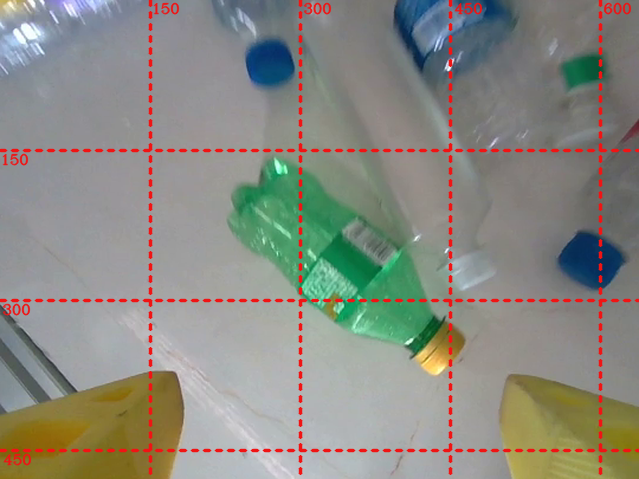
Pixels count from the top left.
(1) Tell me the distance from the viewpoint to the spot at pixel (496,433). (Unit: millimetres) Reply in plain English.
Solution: About 284mm from the camera.
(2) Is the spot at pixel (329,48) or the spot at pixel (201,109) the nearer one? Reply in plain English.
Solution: The closer one is the spot at pixel (329,48).
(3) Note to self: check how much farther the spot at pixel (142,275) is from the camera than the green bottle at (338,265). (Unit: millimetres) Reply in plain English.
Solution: That's about 84mm.
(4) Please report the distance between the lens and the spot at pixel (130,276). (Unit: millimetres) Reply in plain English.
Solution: Estimated at 342mm.
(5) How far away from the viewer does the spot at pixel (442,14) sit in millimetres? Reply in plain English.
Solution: 270mm.
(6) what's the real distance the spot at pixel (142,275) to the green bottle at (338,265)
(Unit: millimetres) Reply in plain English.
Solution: They're about 163mm apart.
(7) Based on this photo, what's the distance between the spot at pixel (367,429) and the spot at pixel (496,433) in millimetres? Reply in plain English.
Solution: About 80mm apart.
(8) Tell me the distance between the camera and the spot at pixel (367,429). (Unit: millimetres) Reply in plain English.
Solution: It's roughly 298mm from the lens.
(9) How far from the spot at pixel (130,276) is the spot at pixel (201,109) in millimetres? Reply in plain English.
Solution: My estimate is 135mm.
